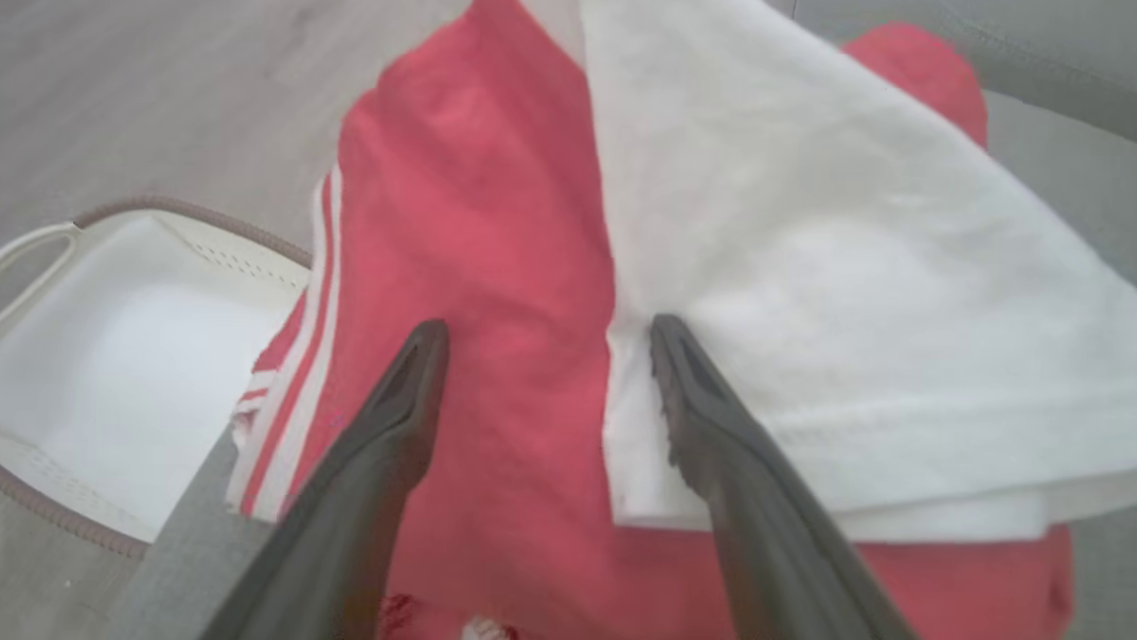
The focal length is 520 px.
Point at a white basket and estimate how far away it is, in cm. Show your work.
Location: (103, 372)
Edges: (12, 498), (180, 204)
Apparent size = sqrt((180 - 12)^2 + (498 - 204)^2) = 339 px
Actual size: about 24.3 cm
Depth = focal length * actual size / apparent size = 520 * 24.3 / 339 = 37.3 cm
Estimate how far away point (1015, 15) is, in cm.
39.3
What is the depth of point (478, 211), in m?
0.119
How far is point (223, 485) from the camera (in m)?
0.158
